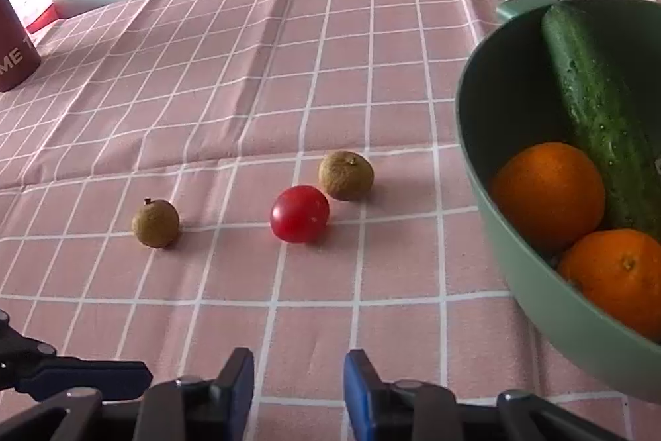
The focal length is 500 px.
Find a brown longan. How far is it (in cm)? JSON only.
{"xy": [346, 175], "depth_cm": 23.5}
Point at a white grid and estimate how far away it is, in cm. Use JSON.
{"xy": [242, 75], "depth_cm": 34.9}
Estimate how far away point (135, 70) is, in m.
0.41
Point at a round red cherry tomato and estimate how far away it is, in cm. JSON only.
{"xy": [300, 212], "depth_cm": 23.1}
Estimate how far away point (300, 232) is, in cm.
23.3
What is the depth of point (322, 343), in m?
0.21
